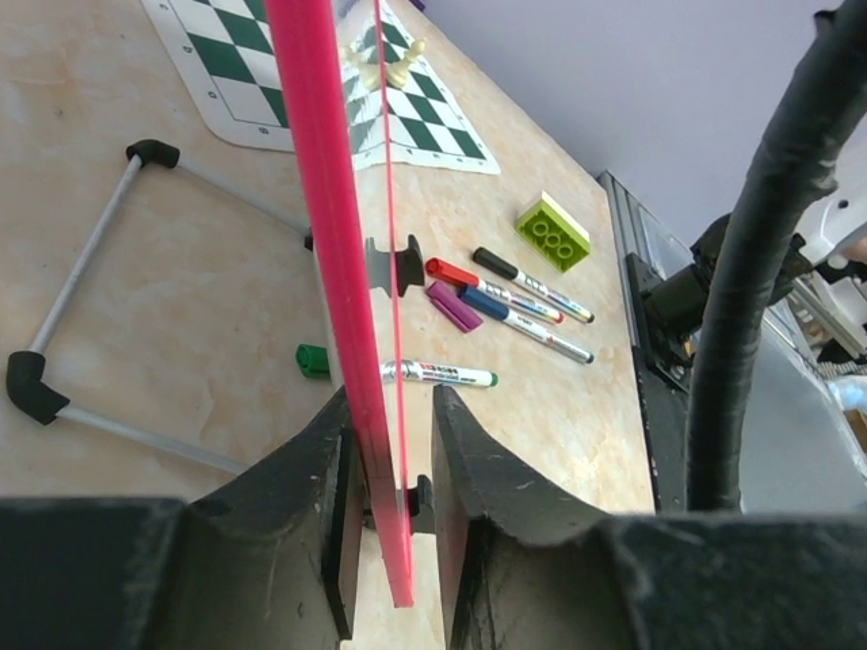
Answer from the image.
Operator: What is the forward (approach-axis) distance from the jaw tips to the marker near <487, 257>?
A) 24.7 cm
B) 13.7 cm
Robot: A)
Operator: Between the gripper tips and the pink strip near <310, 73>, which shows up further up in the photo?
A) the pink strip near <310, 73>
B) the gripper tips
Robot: A)
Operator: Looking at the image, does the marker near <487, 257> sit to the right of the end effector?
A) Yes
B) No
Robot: A)
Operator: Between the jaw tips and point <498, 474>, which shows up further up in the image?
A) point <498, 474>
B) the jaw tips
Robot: B)
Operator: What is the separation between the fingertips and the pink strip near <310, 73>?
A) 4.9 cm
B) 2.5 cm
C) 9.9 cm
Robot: C)
